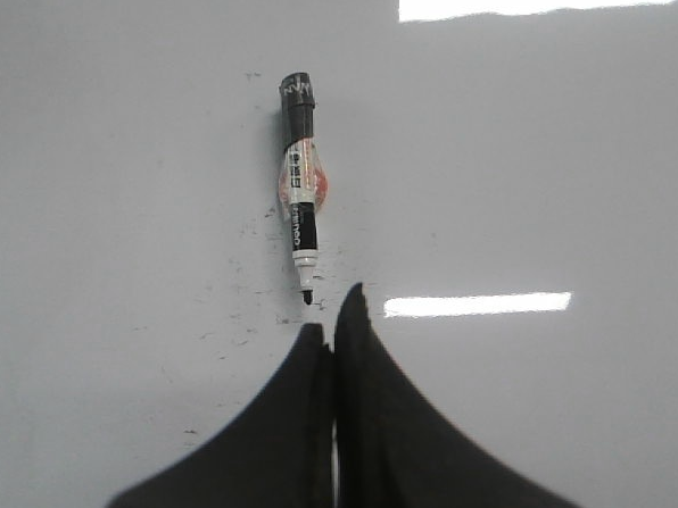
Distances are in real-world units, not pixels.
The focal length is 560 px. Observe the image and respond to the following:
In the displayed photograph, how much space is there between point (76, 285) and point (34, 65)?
14.8 centimetres

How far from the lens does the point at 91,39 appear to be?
1.189 feet

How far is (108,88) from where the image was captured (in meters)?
0.358

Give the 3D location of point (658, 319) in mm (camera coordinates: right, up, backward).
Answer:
(187, -39, -332)

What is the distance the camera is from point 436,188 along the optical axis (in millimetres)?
347

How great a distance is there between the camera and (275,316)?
0.335m

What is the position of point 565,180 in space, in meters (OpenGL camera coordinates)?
(0.140, 0.046, -0.346)

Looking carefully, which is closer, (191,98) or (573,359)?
(573,359)

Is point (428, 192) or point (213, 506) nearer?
point (213, 506)

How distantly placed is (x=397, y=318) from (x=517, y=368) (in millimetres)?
74

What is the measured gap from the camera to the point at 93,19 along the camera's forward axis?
1.196 feet

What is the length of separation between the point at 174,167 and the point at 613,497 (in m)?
0.321

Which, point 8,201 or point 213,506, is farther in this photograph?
point 8,201

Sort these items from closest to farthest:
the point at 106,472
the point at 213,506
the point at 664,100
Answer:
1. the point at 213,506
2. the point at 106,472
3. the point at 664,100

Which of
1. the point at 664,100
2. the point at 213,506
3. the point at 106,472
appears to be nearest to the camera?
the point at 213,506

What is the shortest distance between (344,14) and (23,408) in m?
0.312

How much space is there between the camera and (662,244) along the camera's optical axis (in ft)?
1.111

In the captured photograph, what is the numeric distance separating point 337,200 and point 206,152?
8.9 cm

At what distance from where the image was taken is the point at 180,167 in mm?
350

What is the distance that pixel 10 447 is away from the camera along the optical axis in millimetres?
326

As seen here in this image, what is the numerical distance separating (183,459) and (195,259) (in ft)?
0.921

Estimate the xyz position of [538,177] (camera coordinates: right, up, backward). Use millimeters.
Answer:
(124, 47, -346)

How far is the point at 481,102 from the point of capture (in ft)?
1.161
